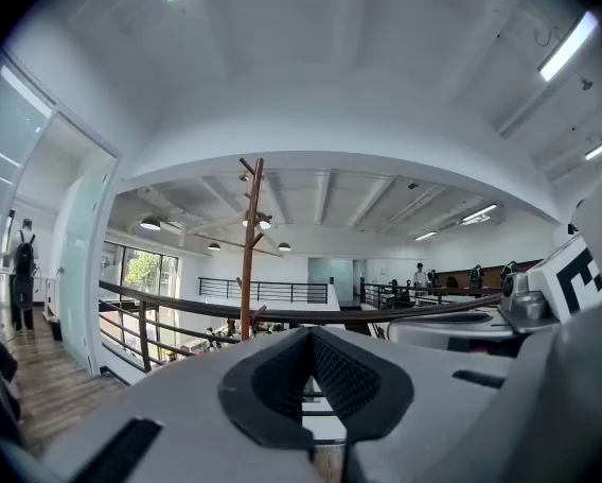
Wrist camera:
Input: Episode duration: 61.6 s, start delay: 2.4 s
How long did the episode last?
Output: 61.6 s
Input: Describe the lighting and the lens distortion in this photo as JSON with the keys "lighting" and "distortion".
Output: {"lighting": "indoor, with ceiling lights and daylight from windows", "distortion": "strong wide-angle curving"}
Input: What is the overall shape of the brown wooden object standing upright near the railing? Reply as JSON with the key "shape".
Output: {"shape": "tall thin pole with short angled branches"}
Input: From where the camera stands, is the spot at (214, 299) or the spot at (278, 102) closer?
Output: The spot at (278, 102).
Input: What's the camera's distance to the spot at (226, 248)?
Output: ~681 cm.
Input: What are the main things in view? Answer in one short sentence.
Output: A gripper, a brown wooden pole with branches, dark railings, ceiling lights, a glass door and a couple of people are in view.
